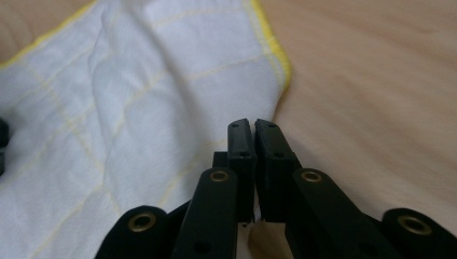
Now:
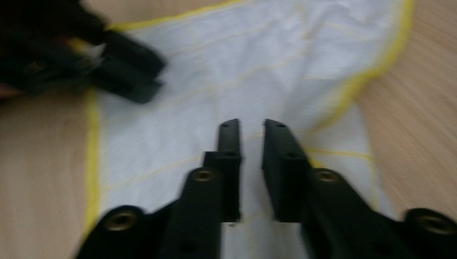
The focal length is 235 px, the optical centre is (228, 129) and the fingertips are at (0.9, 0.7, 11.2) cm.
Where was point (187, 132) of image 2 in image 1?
[57, 186]
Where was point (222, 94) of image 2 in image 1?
[86, 121]
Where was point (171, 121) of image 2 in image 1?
[40, 182]
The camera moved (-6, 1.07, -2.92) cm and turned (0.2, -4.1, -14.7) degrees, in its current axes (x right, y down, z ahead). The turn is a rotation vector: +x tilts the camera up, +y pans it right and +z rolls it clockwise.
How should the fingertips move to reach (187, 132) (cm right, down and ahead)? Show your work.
Match in image 1: (57, 186)
Lens distortion: small
Without the rotation = (57, 186) rotated by (-0.2, 4.1, 14.7) degrees = (73, 143)
Disparity in x = 73 - 187 = -114 px
Pixels from centre = 73 - 228 = -155 px
Depth = (focal length · move right - pixels from centre · move ahead) / disparity = (235 · (-6) - (-155) · (-2.92)) / (-114) = (-1410 - 452.6) / (-114) = -1862.6 / (-114) = 16.3 cm
Right of the camera = (x - centre x) · depth / focal length = (187 - 228) · 16.3 / 235 = -2.8 cm
Down from the camera = (y - centre y) · depth / focal length = (132 - 129) · 16.3 / 235 = 0.2 cm
From the fingertips = (right, down, depth) - fingertips = (-2.8, 0.2, 16.3) - (0.9, 0.7, 11.2) = (-3.7, -0.5, 5.1) cm
Between the fingers? no
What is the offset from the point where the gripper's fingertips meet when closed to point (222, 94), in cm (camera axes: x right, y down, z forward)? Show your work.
Match in image 1: (86, 121)
Lens distortion: small
Without the rotation = (86, 121) rotated by (-0.2, 4.1, 14.7) degrees = (114, 90)
Disparity in x = 114 - 222 = -108 px
Pixels from centre = 114 - 228 = -114 px
Depth = (focal length · move right - pixels from centre · move ahead) / disparity = (235 · (-6) - (-114) · (-2.92)) / (-108) = (-1410 - 332.88) / (-108) = -1742.88 / (-108) = 16.1 cm
Right of the camera = (x - centre x) · depth / focal length = (222 - 228) · 16.1 / 235 = -0.4 cm
Down from the camera = (y - centre y) · depth / focal length = (94 - 129) · 16.1 / 235 = -2.4 cm
From the fingertips = (right, down, depth) - fingertips = (-0.4, -2.4, 16.1) - (0.9, 0.7, 11.2) = (-1.3, -3.1, 4.9) cm
Between the fingers? no
